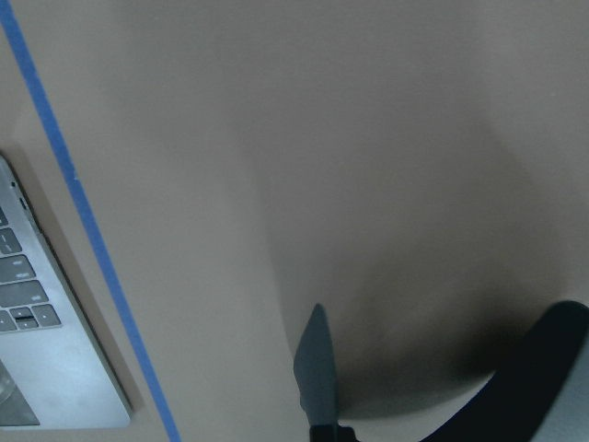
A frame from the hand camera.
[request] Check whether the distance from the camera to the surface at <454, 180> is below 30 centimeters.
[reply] yes
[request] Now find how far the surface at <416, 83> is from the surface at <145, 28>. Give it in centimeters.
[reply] 13.4 centimeters
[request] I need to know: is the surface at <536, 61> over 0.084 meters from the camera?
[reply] yes
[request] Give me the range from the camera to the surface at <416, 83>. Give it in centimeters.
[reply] 19.5 centimeters
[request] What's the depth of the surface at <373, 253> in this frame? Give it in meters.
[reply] 0.232 meters
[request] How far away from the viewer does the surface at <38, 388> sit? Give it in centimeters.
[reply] 31.8 centimeters
